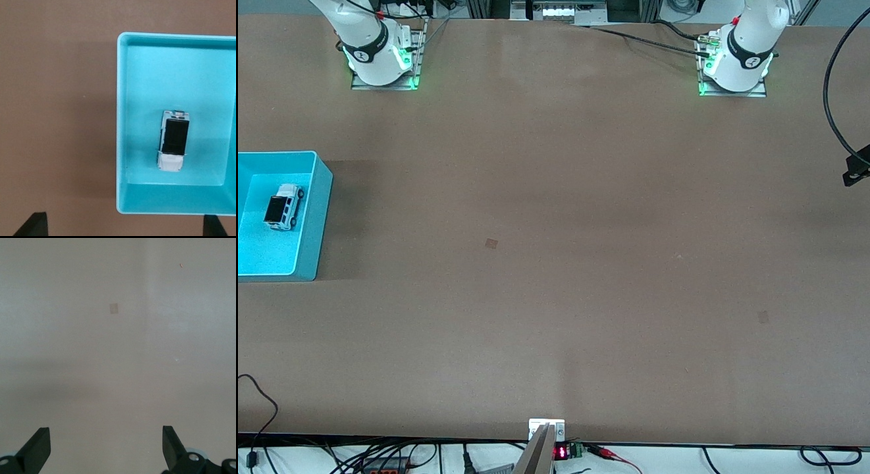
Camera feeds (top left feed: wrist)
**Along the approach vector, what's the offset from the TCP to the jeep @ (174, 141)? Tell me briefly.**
The approach depth from the fingertips to the jeep @ (174, 141) is about 345 millimetres.

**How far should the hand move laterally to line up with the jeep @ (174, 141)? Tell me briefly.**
The TCP must translate sideways to align with the jeep @ (174, 141), by 69 millimetres right.

